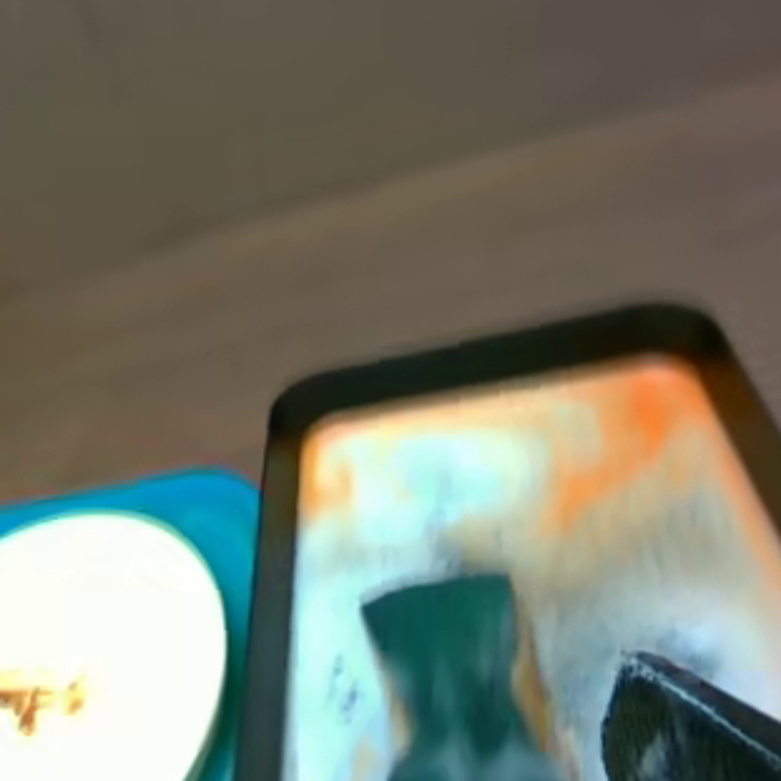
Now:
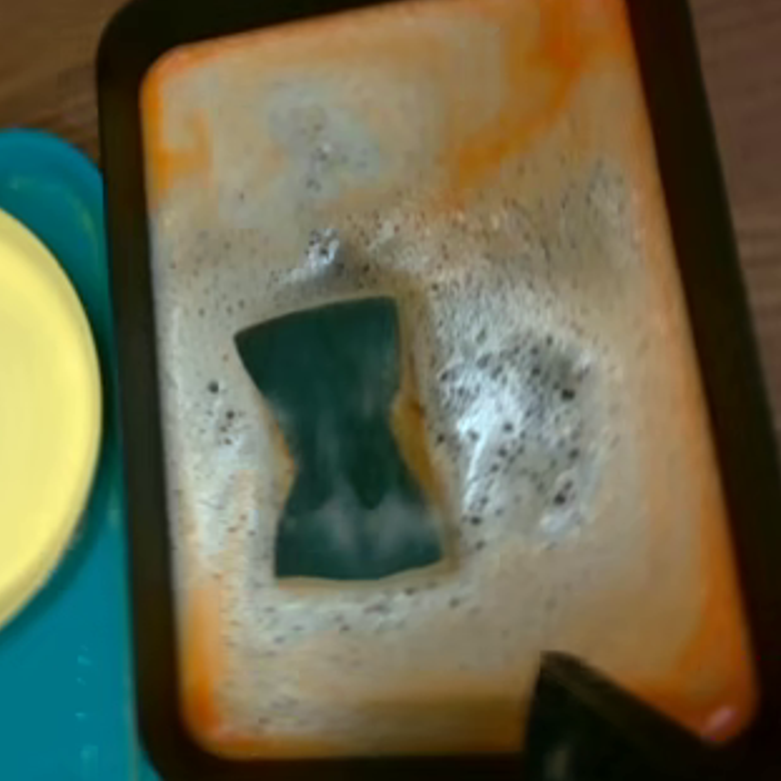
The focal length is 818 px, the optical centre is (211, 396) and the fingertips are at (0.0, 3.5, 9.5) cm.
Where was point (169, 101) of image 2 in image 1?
[323, 451]
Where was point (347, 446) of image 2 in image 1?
[464, 699]
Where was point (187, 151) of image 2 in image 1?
[335, 488]
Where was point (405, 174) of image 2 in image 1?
[521, 503]
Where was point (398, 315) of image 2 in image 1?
[515, 596]
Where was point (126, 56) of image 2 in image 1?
[293, 416]
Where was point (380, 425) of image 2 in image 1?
[499, 687]
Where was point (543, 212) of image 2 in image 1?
[651, 530]
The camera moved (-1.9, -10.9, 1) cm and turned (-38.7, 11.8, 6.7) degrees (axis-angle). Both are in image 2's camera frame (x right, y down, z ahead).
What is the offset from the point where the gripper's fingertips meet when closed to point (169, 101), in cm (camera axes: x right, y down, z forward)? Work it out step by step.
Match in image 1: (323, 451)
Lens distortion: small
With the camera's turn undone = (323, 451) rotated by (38.7, -11.8, -6.7) degrees = (121, -179)
Shift in y = -179 − 101 = -280 px
Pixels from centre = -179 − 396 = -575 px
Depth = (focal length × move down − pixels from centre × move ahead) / shift = (818 × (-10.9) − (-575) × 1) / (-280) = (-8916.2 − (-575)) / (-280) = -8341.2 / (-280) = 29.8 cm
Right of the camera = (x − centre x) × depth / focal length = (169 − 211) × 29.8 / 818 = -1.5 cm
Down from the camera = (y − centre y) × depth / focal length = (101 − 396) × 29.8 / 818 = -10.7 cm
Offset = (right, down, depth) − fingertips = (-1.5, -10.7, 29.8) − (0.0, 3.5, 9.5) = (-1.5, -14.2, 20.3) cm
Between the fingers? no
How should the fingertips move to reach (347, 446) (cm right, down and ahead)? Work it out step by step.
Match in image 1: (464, 699)
Lens distortion: small
With the camera's turn undone = (464, 699) rotated by (38.7, -11.8, -6.7) degrees = (281, 102)
Shift in y = 102 − 446 = -344 px
Pixels from centre = 102 − 396 = -294 px
Depth = (focal length × move down − pixels from centre × move ahead) / shift = (818 × (-10.9) − (-294) × 1) / (-344) = (-8916.2 − (-294)) / (-344) = -8622.2 / (-344) = 25.1 cm
Right of the camera = (x − centre x) × depth / focal length = (347 − 211) × 25.1 / 818 = 4.2 cm
Down from the camera = (y − centre y) × depth / focal length = (446 − 396) × 25.1 / 818 = 1.5 cm
Offset = (right, down, depth) − fingertips = (4.2, 1.5, 25.1) − (0.0, 3.5, 9.5) = (4.2, -2.0, 15.6) cm
Between the fingers? no
